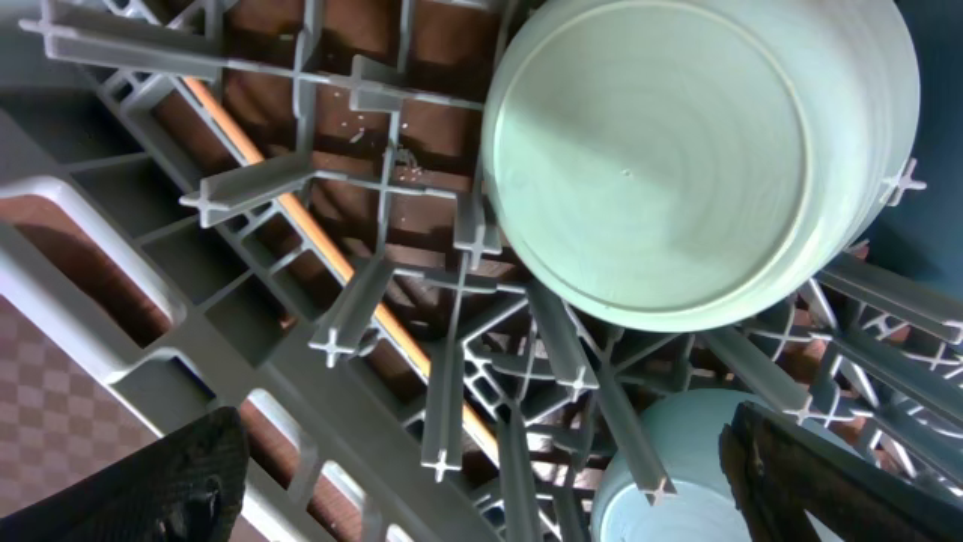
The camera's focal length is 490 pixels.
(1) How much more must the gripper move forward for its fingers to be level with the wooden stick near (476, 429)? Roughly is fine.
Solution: 11 cm
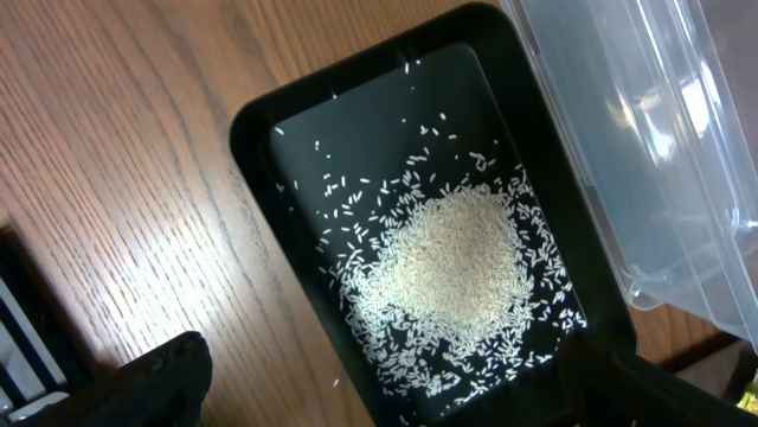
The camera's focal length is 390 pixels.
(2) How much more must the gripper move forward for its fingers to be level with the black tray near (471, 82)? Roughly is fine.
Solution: 21 cm
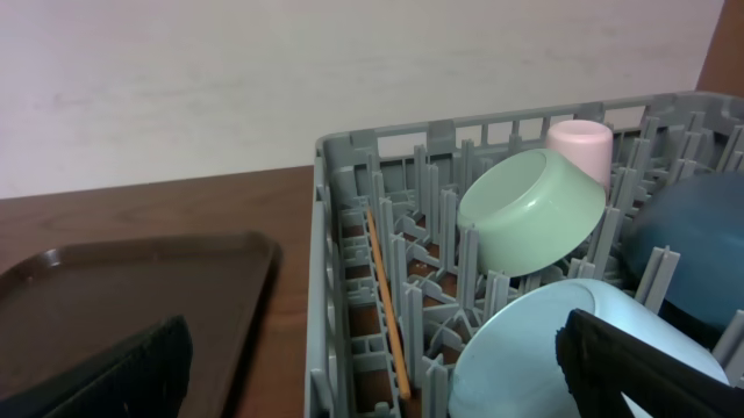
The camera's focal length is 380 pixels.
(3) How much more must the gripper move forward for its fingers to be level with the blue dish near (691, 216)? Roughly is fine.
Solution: 15 cm
